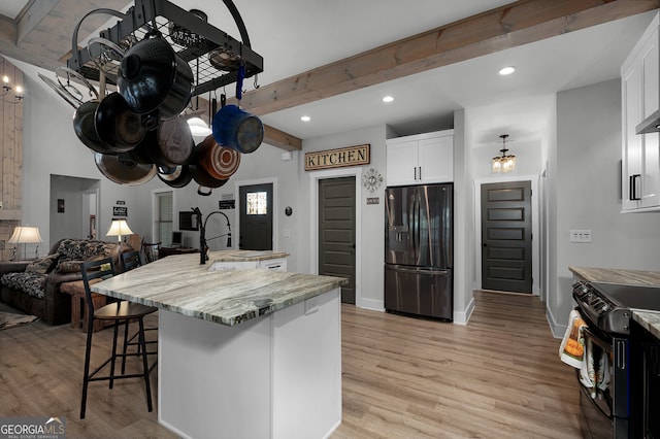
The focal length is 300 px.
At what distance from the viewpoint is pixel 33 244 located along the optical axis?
217 inches

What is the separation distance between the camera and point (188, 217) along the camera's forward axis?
6.70 m

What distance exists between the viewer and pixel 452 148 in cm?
384

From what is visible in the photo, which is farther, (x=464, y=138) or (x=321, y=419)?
(x=464, y=138)

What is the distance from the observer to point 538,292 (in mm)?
5066

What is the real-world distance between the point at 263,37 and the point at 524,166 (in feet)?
15.7

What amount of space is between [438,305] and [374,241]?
3.95 feet

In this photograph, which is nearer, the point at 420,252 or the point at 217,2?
the point at 217,2

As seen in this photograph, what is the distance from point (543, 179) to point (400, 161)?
8.11 feet

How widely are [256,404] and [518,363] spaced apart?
2447 mm

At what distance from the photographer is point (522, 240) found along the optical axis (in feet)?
17.0

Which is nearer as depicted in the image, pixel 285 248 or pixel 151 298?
pixel 151 298

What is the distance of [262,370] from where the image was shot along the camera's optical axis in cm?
137

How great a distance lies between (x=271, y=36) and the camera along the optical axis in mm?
2387

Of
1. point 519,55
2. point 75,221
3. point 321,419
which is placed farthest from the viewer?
point 75,221

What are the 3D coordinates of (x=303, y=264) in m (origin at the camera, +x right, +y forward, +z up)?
(-0.44, 4.99, -0.75)

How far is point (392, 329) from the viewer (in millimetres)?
3545

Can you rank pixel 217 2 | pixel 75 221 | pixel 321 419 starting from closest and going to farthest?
pixel 321 419
pixel 217 2
pixel 75 221

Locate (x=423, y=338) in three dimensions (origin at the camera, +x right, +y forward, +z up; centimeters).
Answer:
(102, 327, -131)

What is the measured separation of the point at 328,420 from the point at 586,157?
3.52 m

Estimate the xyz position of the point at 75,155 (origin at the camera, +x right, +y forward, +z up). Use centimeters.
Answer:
(-528, 619, 134)

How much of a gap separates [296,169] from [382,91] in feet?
7.16

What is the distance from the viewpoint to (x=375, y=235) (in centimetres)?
436
